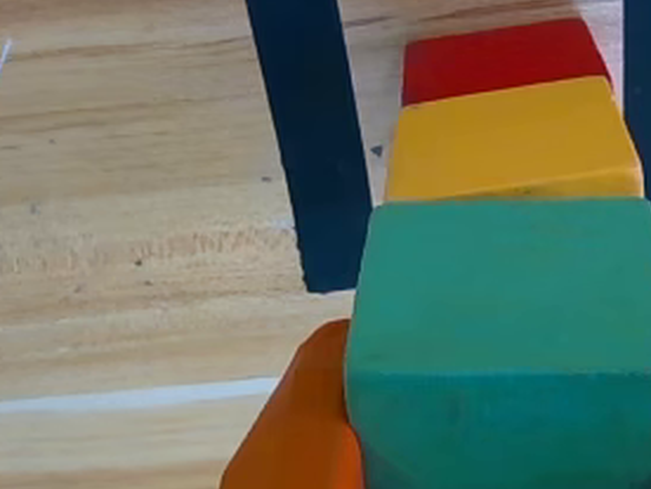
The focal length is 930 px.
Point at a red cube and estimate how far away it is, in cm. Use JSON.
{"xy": [505, 62], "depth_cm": 18.5}
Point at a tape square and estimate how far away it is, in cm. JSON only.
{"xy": [288, 76], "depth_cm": 21.1}
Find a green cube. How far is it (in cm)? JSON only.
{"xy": [515, 367], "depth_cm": 10.7}
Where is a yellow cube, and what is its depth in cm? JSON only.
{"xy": [515, 147], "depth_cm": 15.1}
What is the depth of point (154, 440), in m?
0.272
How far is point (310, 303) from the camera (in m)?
0.246
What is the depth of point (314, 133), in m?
0.219
